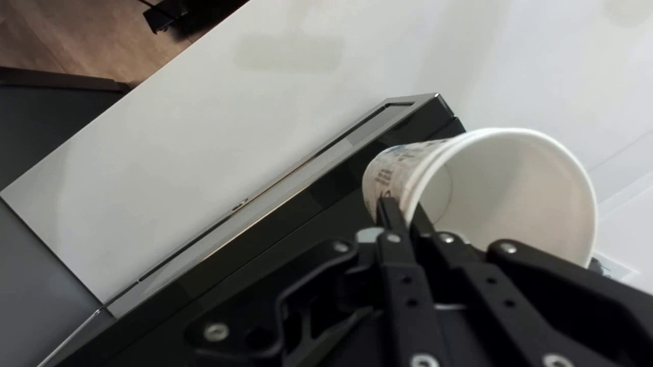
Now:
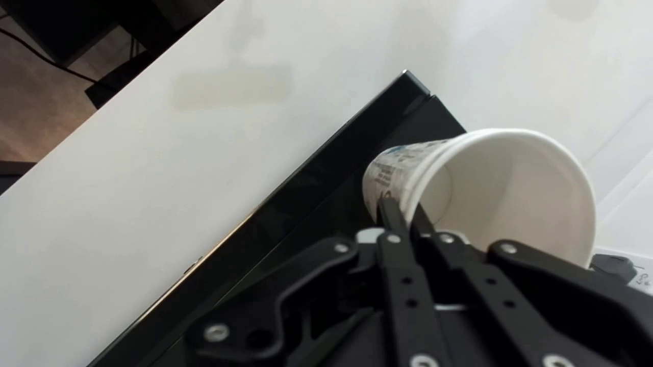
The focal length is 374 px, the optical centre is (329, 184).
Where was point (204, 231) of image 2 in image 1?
[249, 175]
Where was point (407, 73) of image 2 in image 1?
[438, 96]
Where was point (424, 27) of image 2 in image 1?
[471, 20]
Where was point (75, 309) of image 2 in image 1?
[142, 220]
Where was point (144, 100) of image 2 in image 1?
[211, 55]
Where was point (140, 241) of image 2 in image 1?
[197, 175]
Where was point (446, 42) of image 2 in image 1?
[489, 37]
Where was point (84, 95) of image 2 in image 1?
[142, 16]
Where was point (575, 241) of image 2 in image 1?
moved
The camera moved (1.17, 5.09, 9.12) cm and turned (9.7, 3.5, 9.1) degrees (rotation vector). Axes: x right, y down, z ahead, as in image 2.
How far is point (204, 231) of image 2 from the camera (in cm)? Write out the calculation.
Same point in image 1: (249, 175)
Lens distortion: small
Without the rotation = (249, 175) rotated by (-9.7, -3.5, -9.1) degrees = (228, 254)
Parallax in x = 228 − 204 = 24 px
Pixels from centre = 228 − 329 = -101 px
Depth = (focal length × move right − pixels from centre × move ahead) ÷ parallax = (374 × 1.17 − (-101) × 9.12) ÷ 24 = (437.58 − (-921.12)) ÷ 24 = 1358.7 ÷ 24 = 56.6 cm
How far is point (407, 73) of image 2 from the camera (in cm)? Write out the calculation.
Same point in image 1: (438, 96)
Lens distortion: small
Without the rotation = (438, 96) rotated by (-9.7, -3.5, -9.1) degrees = (401, 148)
Parallax in y = 148 − 73 = 75 px
Pixels from centre = 148 − 184 = -36 px
Depth = (focal length × move down − pixels from centre × move ahead) ÷ parallax = (374 × 5.09 − (-36) × 9.12) ÷ 75 = (1903.66 − (-328.32)) ÷ 75 = 2231.98 ÷ 75 = 29.8 cm
